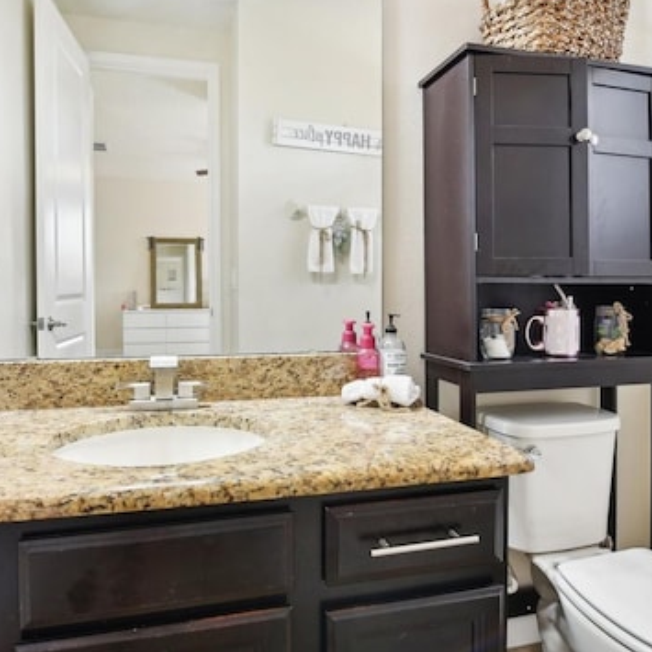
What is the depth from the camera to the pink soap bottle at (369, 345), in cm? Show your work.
Opposite edges: (366, 320), (368, 377)
True size across the view ~ 15.4 cm
Size in pixels = sqrt((368 - 366)**2 + (377 - 320)**2) = 57 px
Focal length ~ 550 px
Depth = focal length * true size / size in pixels = 550 * 15.4 / 57 = 148.6 cm
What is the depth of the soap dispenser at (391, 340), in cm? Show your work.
Opposite edges: (389, 313), (395, 374)
True size across the view ~ 16.5 cm
Size in pixels = sqrt((395 - 389)**2 + (374 - 313)**2) = 61 px
Depth = focal length * true size / size in pixels = 550 * 16.5 / 61 = 148.8 cm
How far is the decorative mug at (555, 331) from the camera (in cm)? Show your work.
Opposite edges: (523, 332), (580, 332)
True size across the view ~ 15.7 cm
Size in pixels = 580 - 523 = 57 px
Depth = focal length * true size / size in pixels = 550 * 15.7 / 57 = 151.5 cm
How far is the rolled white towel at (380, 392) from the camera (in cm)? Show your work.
Opposite edges: (340, 390), (420, 390)
True size across the view ~ 19.7 cm
Size in pixels = 420 - 340 = 80 px
Depth = focal length * true size / size in pixels = 550 * 19.7 / 80 = 135.4 cm
